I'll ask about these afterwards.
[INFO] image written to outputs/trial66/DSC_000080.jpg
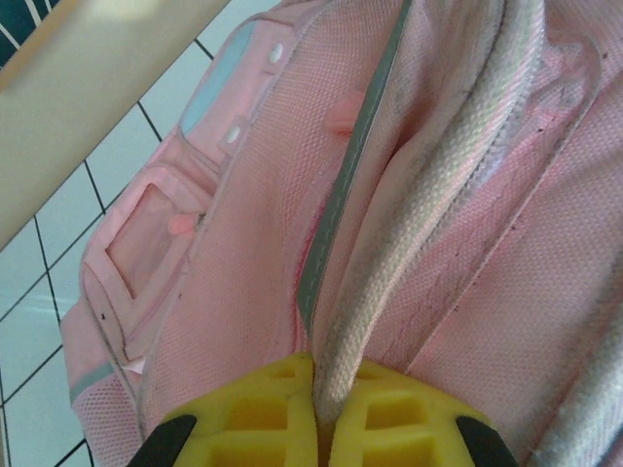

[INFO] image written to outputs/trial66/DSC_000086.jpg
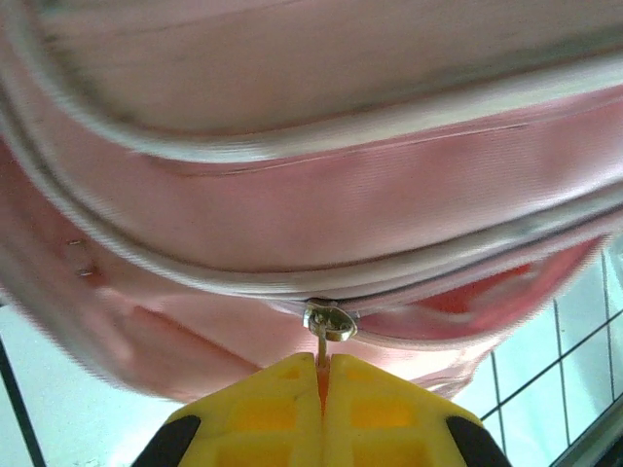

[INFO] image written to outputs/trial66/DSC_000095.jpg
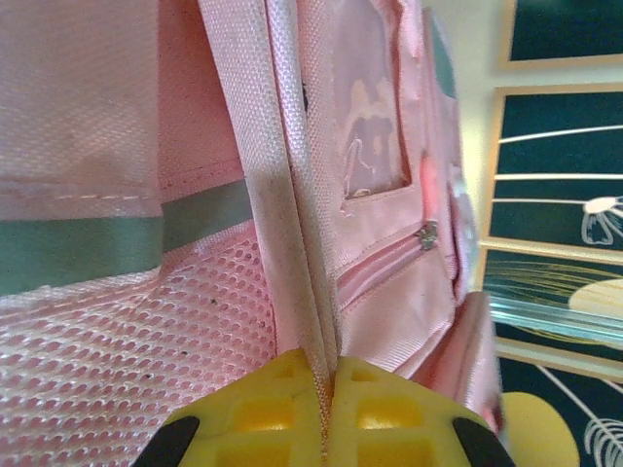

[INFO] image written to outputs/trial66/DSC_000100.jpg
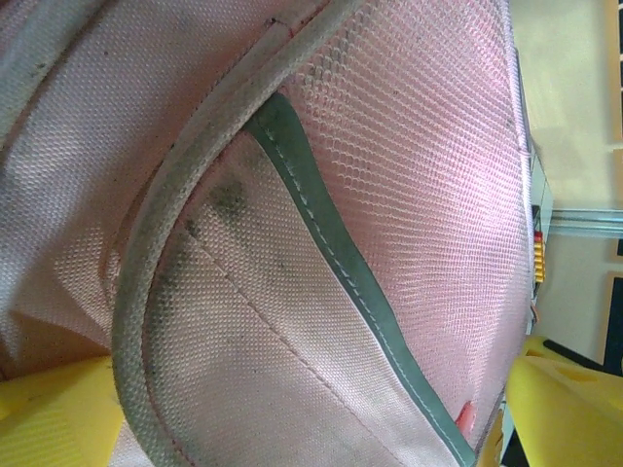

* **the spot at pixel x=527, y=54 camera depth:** 45.1 centimetres
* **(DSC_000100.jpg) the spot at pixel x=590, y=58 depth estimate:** 43.2 centimetres
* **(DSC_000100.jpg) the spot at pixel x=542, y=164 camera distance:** 65.4 centimetres
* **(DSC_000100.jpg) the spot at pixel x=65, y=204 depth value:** 8.2 centimetres
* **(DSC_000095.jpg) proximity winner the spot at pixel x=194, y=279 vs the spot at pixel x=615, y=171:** the spot at pixel x=194, y=279
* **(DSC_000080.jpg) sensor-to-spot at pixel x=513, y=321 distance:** 8.2 centimetres
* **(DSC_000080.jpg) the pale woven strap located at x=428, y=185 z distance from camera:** 6.8 centimetres
